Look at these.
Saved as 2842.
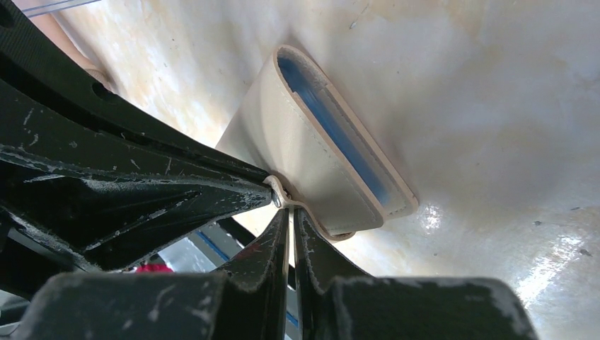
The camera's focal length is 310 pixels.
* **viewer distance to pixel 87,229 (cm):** 12
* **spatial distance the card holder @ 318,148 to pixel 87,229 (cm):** 9
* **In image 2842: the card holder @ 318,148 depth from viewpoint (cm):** 12
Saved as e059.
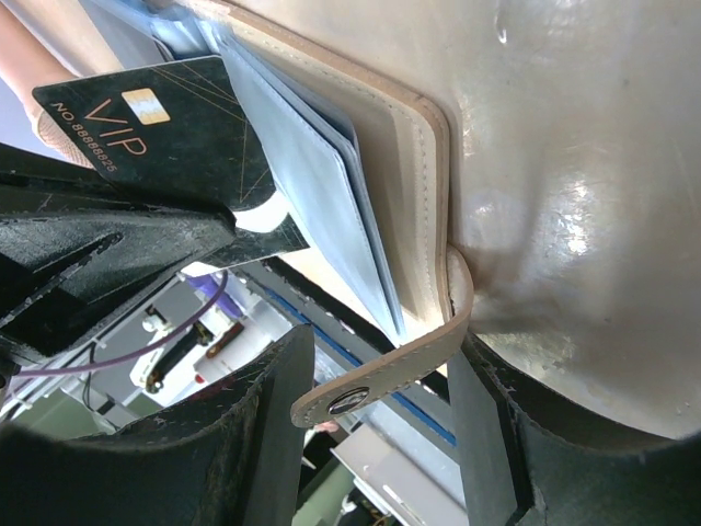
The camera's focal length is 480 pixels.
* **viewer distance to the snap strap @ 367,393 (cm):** 10
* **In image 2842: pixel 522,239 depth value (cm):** 9
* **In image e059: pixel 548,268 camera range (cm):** 9
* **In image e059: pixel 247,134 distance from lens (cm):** 15
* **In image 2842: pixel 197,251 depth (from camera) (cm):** 45
